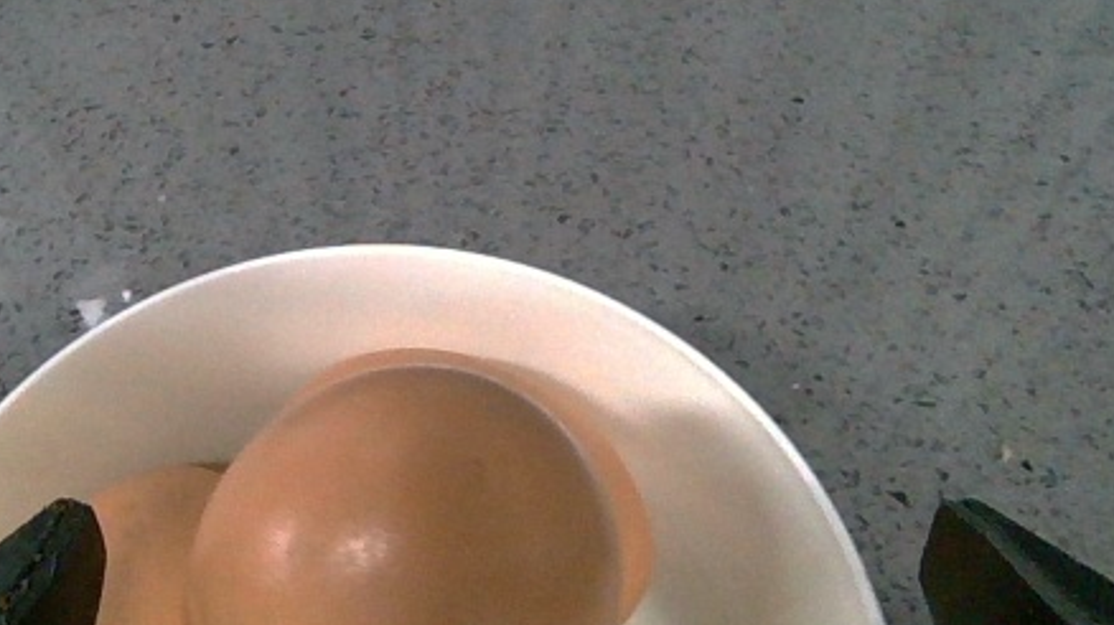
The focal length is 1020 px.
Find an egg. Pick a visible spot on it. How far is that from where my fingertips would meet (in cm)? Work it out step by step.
Where the fingertips would meet: pixel (489, 530), depth: about 10.0 cm
Egg: pixel (403, 570), depth: about 8.2 cm
Ahead = object depth - fingertip depth = 8.2 - 10.0 = -1.8 cm
Right of the fingertips: about -0.8 cm
Down from the fingertips: about -0.1 cm
Straight-line distance = sqrt(ahead^2 + right^2 + down^2) = sqrt((-1.8)^2 + (-0.8)^2 + (-0.1)^2) = 2.0 cm
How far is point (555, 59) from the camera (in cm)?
25.0
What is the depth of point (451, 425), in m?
0.087
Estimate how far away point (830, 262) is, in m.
0.208
